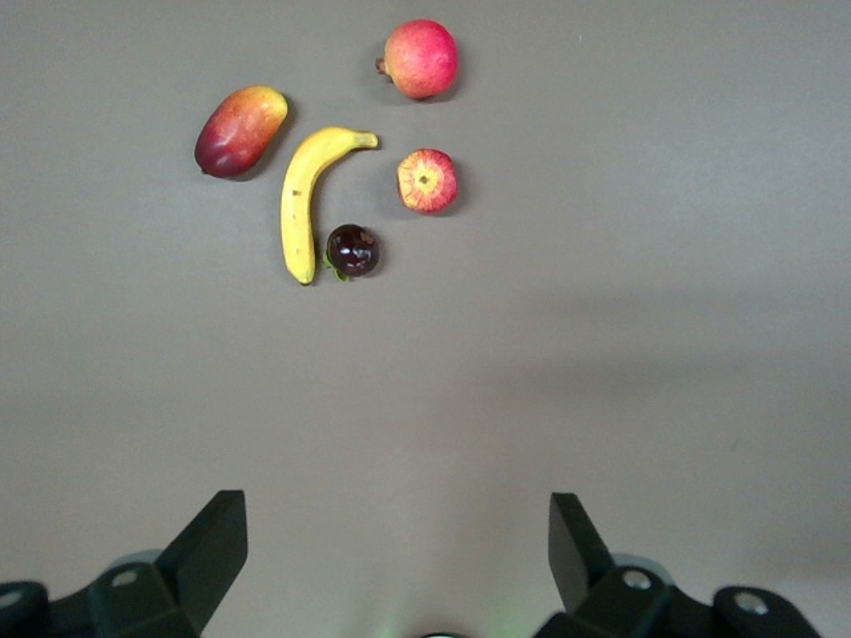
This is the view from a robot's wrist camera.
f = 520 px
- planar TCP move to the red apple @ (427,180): right by 0.7 cm; up by 18.2 cm
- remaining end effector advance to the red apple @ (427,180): 40.1 cm
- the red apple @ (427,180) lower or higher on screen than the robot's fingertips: higher
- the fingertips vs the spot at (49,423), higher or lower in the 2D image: lower
